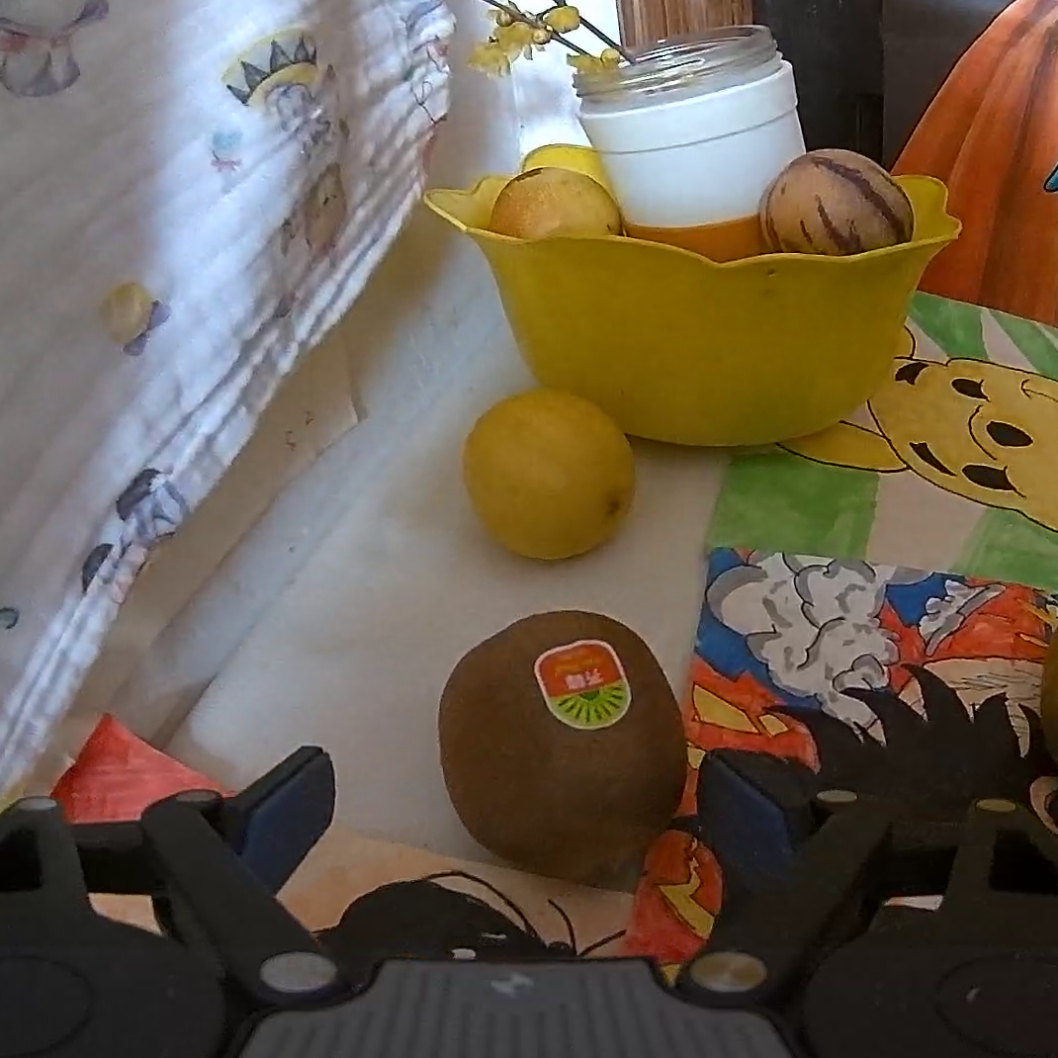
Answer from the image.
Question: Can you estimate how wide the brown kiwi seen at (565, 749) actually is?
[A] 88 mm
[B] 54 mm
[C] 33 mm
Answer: [B] 54 mm

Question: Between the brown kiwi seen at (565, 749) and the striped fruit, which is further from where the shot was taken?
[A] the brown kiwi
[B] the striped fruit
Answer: [B] the striped fruit

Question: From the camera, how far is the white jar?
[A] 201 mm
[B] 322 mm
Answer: [A] 201 mm

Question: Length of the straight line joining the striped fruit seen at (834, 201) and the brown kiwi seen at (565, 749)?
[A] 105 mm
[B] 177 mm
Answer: [B] 177 mm

